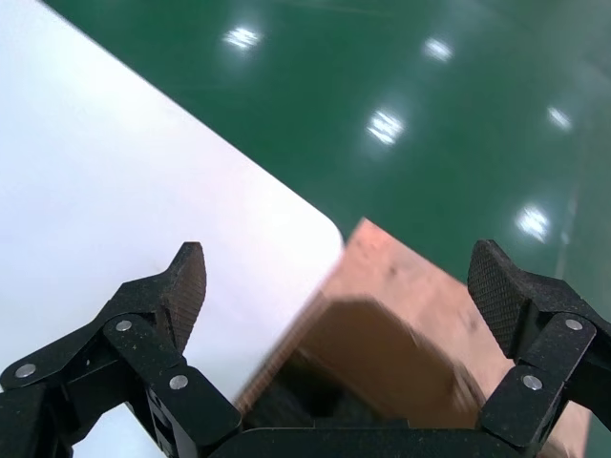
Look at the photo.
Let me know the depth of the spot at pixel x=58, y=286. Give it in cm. 45.4 cm
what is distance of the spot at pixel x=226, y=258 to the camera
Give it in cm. 51.3 cm
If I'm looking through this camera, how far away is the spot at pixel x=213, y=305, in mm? 484 mm
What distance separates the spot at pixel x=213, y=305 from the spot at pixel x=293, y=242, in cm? 12.9 cm
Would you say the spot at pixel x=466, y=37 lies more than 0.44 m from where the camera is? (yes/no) yes
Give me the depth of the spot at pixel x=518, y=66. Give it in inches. 32.8 in
